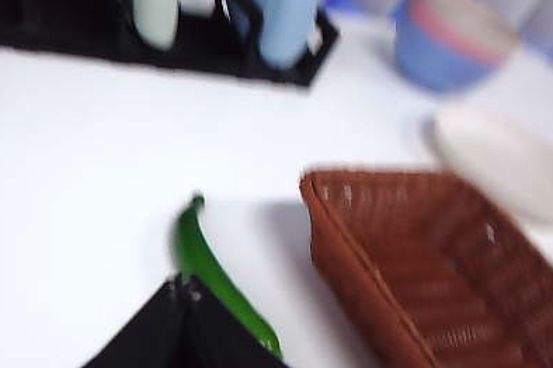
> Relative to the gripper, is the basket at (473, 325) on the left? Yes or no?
No.
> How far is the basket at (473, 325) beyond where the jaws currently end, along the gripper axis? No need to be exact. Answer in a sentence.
Only counting the approach direction, the basket at (473, 325) is forward of the fingertip plane by 28 centimetres.
